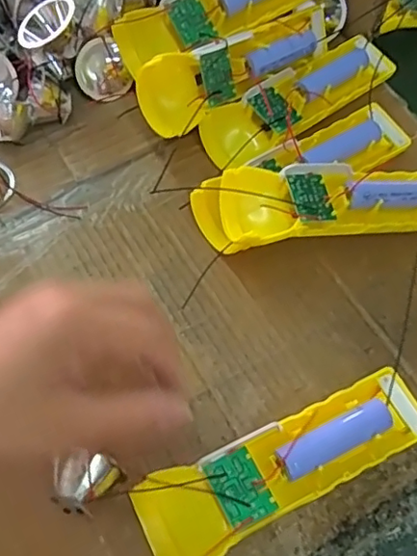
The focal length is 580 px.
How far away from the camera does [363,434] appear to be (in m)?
0.300

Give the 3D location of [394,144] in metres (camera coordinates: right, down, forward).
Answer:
(0.126, -0.091, 0.393)

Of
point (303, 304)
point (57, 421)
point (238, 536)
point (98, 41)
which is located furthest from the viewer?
point (98, 41)

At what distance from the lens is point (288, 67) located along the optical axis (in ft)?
1.324

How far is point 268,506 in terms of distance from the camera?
0.932ft

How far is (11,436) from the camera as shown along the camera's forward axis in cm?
23.2

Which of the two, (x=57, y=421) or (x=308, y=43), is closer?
(x=57, y=421)

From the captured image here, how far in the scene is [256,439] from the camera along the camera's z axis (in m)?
0.308

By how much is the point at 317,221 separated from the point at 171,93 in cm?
13.2

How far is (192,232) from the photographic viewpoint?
38.6cm

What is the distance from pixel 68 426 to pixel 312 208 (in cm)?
18.7

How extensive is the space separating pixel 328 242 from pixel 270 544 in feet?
0.599

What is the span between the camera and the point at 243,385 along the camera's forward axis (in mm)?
338

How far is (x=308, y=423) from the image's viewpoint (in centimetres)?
30.5

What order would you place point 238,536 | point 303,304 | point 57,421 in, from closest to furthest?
point 57,421 → point 238,536 → point 303,304

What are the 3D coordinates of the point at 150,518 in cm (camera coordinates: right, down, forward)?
(-2.9, 12.0, 28.8)

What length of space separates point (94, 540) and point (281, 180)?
0.227m

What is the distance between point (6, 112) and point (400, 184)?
0.253 m

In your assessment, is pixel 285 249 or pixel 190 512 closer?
pixel 190 512

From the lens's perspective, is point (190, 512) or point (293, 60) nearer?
point (190, 512)

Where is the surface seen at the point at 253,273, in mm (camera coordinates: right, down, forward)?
(29, -3, 368)

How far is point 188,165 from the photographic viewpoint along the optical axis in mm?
409

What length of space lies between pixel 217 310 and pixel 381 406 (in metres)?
0.112
